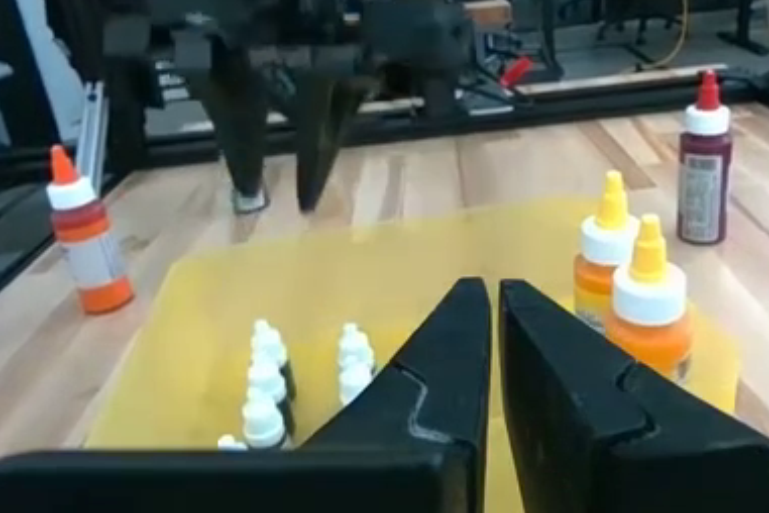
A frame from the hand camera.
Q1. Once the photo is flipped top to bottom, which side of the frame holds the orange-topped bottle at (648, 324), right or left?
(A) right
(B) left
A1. (A) right

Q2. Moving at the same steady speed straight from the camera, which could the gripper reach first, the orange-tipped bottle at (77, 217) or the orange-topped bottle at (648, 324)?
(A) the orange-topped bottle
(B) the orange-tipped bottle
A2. (A) the orange-topped bottle

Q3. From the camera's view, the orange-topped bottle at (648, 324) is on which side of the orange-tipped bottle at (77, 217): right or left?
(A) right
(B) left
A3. (A) right

